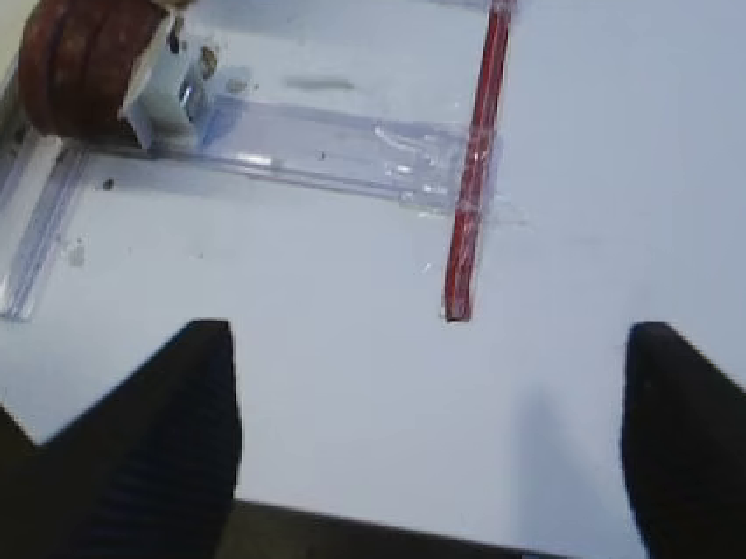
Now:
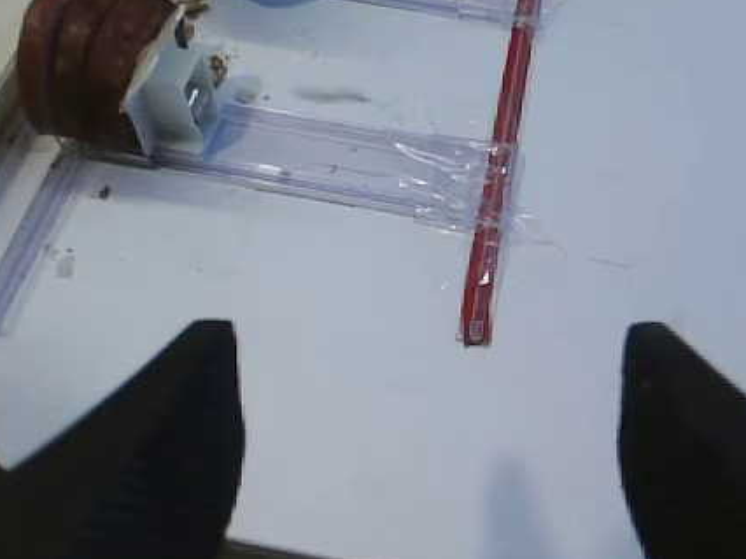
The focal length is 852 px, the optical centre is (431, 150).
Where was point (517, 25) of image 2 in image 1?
[495, 9]
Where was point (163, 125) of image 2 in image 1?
[159, 122]
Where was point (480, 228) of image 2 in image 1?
[460, 211]
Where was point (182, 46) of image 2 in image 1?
[175, 52]
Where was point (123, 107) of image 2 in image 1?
[121, 114]
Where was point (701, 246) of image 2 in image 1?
[664, 222]
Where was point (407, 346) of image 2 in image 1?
[393, 324]
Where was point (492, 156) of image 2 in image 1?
[471, 143]
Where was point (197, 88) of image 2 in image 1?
[189, 87]
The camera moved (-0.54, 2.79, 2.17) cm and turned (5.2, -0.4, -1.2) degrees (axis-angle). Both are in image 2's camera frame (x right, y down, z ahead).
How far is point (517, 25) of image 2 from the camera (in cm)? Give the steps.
Match in image 1: (495, 9)
Lens distortion: small
Without the rotation = (495, 9) rotated by (-5.2, 0.4, 1.2) degrees = (502, 89)
Parallax in y = 89 - 25 = 64 px
Pixels from centre = 89 - 150 = -61 px
Depth = (focal length * move down - pixels from centre * move ahead) / parallax = (852 * 2.79 - (-61) * 2.17) / 64 = (2377.08 - (-132.37)) / 64 = 2509.45 / 64 = 39.2 cm
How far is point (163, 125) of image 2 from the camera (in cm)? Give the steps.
Match in image 1: (159, 122)
Lens distortion: small
Without the rotation = (159, 122) rotated by (-5.2, 0.4, 1.2) degrees = (165, 194)
Parallax in y = 194 - 125 = 69 px
Pixels from centre = 194 - 150 = 44 px
Depth = (focal length * move down - pixels from centre * move ahead) / parallax = (852 * 2.79 - 44 * 2.17) / 69 = (2377.08 - 95.48) / 69 = 2281.6 / 69 = 33.1 cm
